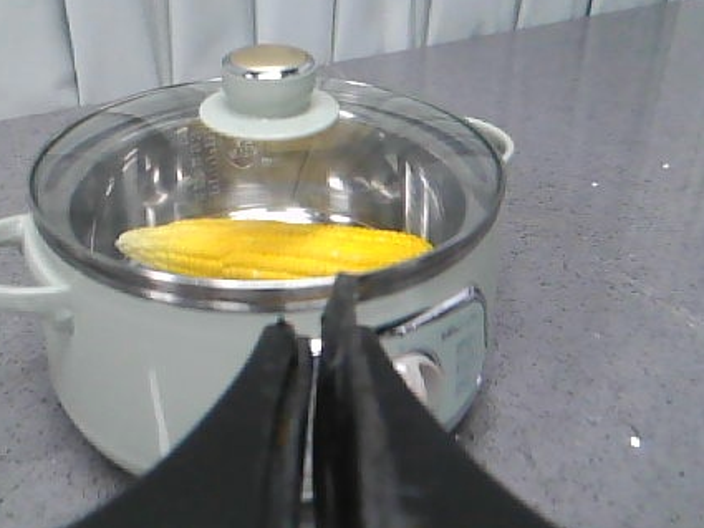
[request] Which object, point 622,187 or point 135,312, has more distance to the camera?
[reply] point 622,187
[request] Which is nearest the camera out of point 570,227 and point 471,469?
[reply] point 471,469
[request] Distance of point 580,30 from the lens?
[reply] 102.2 cm
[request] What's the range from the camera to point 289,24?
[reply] 85.7 cm
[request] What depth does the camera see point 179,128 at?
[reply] 49.4 cm
